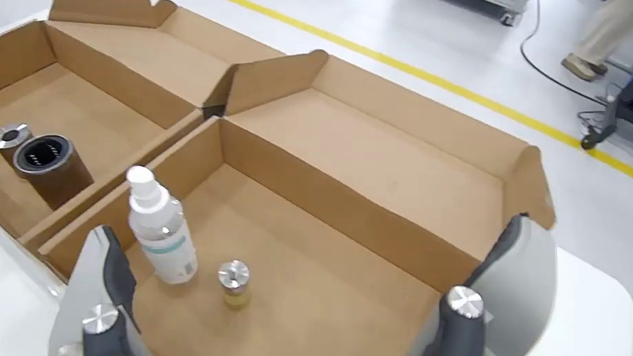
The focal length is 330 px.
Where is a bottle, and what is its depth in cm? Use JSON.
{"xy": [159, 233], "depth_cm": 24.3}
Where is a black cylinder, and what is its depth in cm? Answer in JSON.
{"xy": [49, 164], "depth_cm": 29.8}
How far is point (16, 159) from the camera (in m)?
0.296
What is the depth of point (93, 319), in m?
0.083
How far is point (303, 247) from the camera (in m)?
0.346
